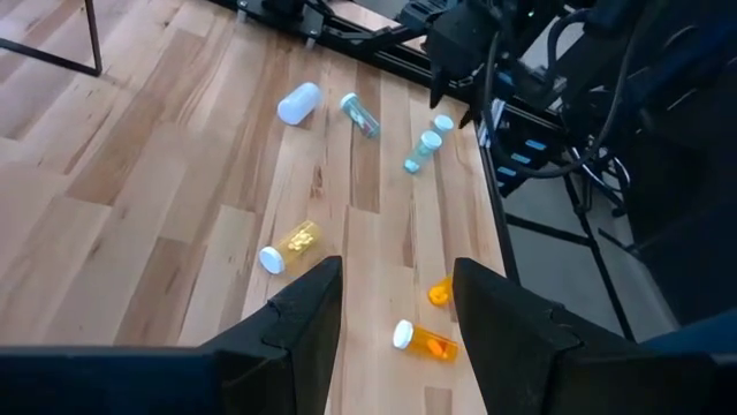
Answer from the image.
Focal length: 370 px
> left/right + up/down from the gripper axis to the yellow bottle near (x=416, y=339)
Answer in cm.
3.4 centimetres right, 19.0 centimetres down.
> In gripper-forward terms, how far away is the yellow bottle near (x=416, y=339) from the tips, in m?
0.207 metres.
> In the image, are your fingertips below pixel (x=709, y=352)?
No.
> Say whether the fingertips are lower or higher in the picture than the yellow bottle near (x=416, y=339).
Higher.
